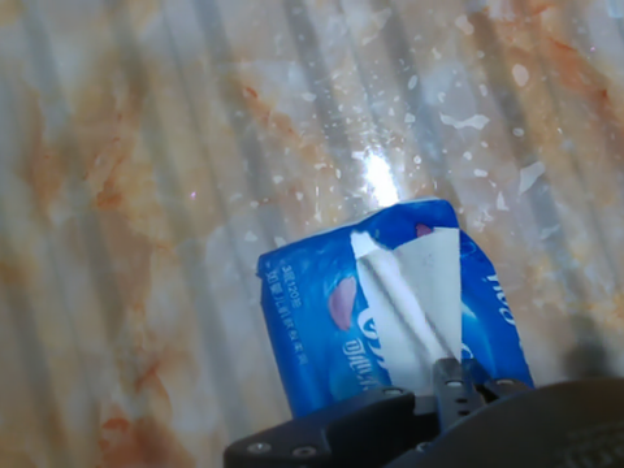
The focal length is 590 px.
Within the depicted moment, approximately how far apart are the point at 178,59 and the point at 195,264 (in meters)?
0.109

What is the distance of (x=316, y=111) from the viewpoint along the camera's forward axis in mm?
309

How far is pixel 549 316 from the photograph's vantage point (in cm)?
29.0

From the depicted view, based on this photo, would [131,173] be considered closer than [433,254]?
No

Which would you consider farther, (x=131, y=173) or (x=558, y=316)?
(x=131, y=173)

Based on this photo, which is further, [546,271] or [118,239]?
[118,239]

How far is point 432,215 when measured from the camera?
25.3 cm

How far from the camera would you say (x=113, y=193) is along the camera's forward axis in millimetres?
316

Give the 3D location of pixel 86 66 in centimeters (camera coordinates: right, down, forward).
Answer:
(-11.8, -8.8, 32.2)

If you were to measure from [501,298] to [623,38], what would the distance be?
0.507 feet

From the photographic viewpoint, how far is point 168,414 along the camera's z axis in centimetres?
30.6

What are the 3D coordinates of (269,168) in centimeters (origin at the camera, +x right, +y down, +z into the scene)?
(-2.2, -3.4, 30.9)

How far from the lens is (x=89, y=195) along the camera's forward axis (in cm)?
31.8

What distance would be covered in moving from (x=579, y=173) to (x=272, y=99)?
0.164 metres

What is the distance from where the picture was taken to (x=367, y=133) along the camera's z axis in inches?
12.03

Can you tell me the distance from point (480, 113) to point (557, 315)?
11.1 cm

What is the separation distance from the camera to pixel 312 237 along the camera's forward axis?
0.834 ft
